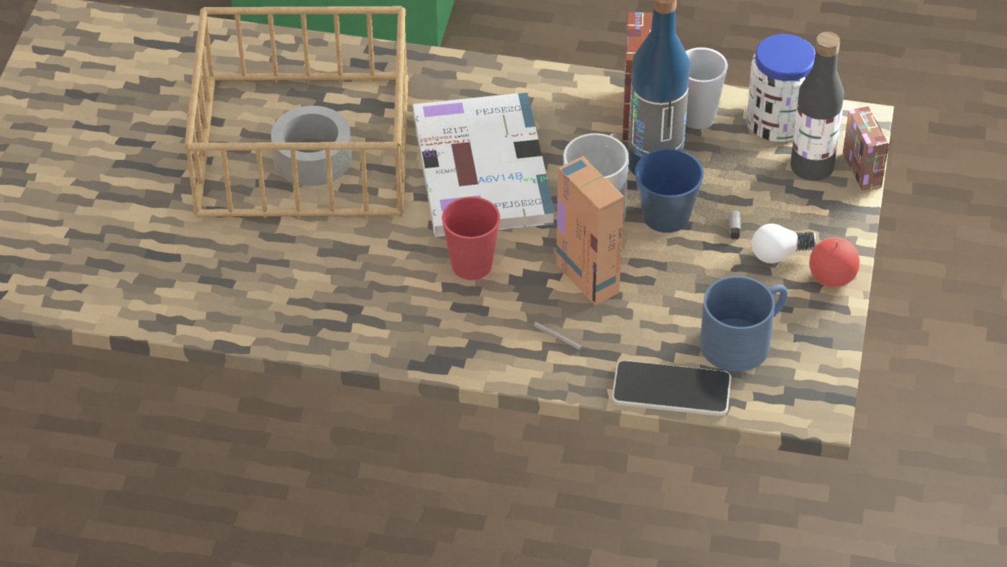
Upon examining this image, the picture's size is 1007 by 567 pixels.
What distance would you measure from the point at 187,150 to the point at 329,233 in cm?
22.2

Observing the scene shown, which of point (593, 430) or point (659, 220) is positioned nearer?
point (659, 220)

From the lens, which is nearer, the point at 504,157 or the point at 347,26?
the point at 504,157

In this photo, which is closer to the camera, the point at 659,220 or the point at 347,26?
the point at 659,220

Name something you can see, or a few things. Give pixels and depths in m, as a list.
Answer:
- book (484, 157): 3.346 m

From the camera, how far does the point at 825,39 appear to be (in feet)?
10.48

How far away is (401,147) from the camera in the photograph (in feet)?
10.76

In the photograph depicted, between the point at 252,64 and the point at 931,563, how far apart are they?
1338 mm

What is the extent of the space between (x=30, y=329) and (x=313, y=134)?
48.9cm

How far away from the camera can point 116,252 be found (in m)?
3.26

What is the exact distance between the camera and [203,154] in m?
3.36

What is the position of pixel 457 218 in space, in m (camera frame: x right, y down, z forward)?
(-0.060, -0.085, 3.211)

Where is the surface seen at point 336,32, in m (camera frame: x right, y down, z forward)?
(-0.233, -0.349, 3.412)

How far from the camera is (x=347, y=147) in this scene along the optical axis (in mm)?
3202

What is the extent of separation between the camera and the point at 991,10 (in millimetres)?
4767

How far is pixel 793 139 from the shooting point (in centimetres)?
338.9

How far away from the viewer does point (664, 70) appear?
320.0 centimetres

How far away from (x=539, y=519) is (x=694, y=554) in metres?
0.26
